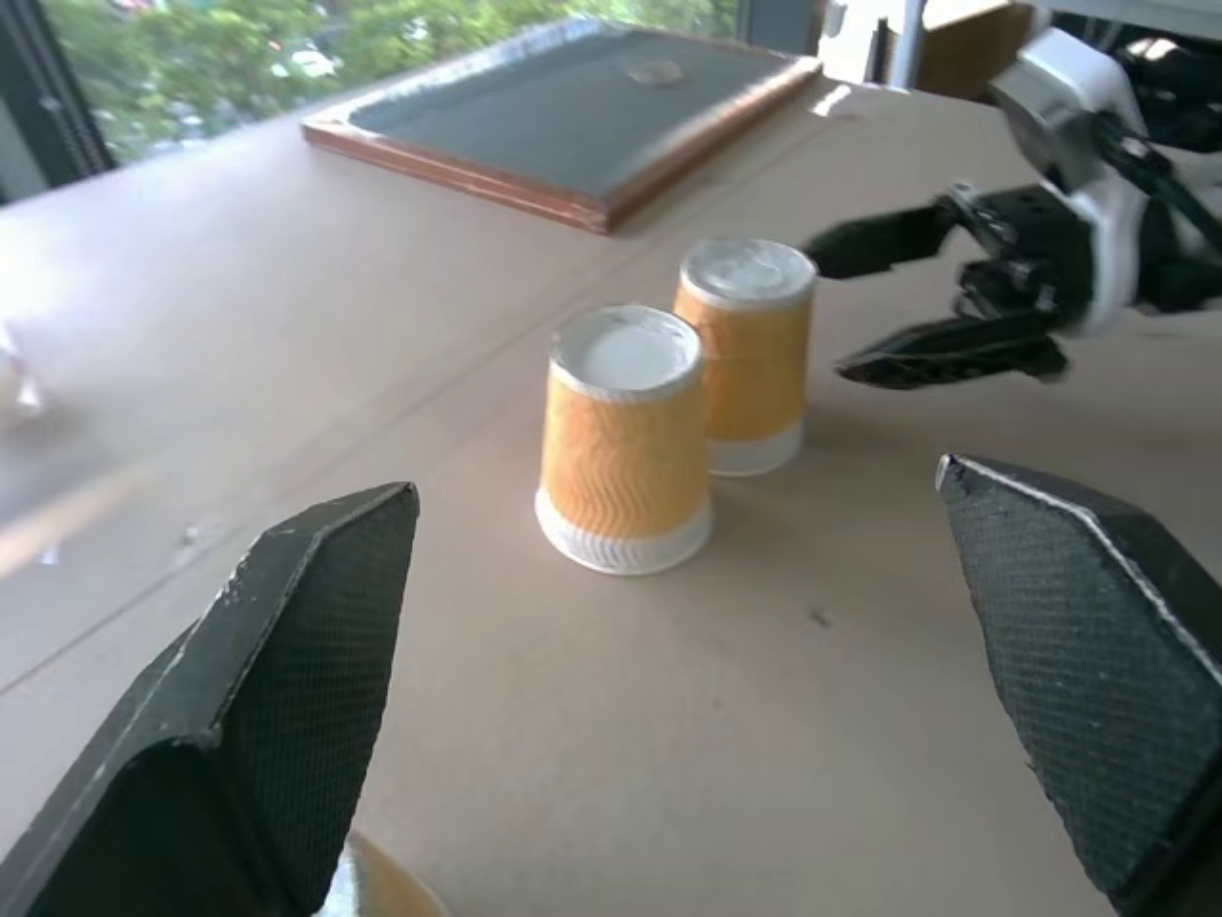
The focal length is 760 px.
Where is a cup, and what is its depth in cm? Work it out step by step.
Location: (621, 501)
Edge pixels: (623, 306), (623, 574)
Size in pixels = 574 - 306 = 268 px
Actual size: about 10.4 cm
Distance = focal length * actual size / size in pixels = 760 * 10.4 / 268 = 29.5 cm
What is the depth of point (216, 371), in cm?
40.3
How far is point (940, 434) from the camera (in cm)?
34.9
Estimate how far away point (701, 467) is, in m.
0.296
